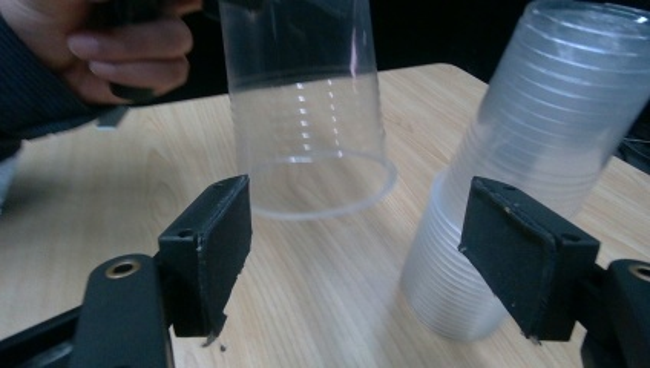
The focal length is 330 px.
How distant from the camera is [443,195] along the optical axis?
0.17 m

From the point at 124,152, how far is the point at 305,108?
0.30 meters

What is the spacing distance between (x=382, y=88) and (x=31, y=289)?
1.426 ft

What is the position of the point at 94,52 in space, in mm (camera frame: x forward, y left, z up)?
(164, 114, 65)

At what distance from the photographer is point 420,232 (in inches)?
7.74

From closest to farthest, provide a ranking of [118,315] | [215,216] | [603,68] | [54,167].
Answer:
1. [118,315]
2. [215,216]
3. [603,68]
4. [54,167]

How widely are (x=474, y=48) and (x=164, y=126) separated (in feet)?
4.36

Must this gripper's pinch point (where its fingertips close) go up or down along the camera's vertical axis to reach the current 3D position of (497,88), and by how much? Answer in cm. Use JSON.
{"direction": "up", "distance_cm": 4.6}

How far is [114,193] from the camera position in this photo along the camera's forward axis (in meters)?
0.29

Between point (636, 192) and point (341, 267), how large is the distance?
12.62 inches

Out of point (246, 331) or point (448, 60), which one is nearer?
point (246, 331)

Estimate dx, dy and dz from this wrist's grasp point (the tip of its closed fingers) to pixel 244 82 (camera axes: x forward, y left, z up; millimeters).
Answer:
(2, 36, 42)

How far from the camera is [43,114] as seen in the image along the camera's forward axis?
191 millimetres

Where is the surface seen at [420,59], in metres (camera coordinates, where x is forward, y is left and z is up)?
(1.306, -0.379, 0.490)

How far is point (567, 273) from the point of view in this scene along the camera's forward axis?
0.07 meters

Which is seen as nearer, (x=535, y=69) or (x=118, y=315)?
(x=118, y=315)

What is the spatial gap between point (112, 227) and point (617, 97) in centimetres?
31.5

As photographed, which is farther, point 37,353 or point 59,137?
point 59,137

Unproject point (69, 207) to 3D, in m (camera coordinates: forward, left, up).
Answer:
(0.278, 0.214, -0.020)

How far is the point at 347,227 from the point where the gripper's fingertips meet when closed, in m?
0.17

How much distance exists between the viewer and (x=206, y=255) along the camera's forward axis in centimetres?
6.9

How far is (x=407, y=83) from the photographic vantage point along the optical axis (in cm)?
49.8

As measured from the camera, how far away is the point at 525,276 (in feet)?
0.24

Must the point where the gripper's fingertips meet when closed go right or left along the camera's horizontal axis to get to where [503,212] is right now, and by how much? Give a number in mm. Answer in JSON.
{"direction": "right", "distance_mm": 35}

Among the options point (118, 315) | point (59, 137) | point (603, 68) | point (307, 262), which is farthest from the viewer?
point (59, 137)

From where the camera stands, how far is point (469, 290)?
17.6 cm
